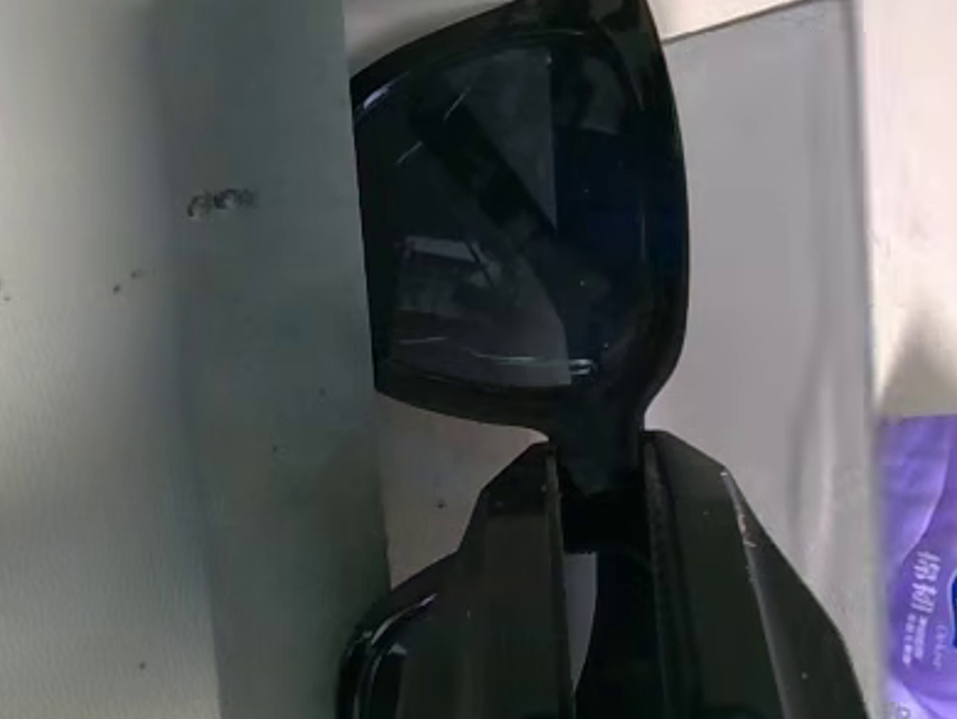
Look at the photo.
From this photo, how wide is the black sunglasses at pixel [512, 242]? 4.4cm
what is distance of the black sunglasses at pixel [512, 242] to the camera 12.9cm
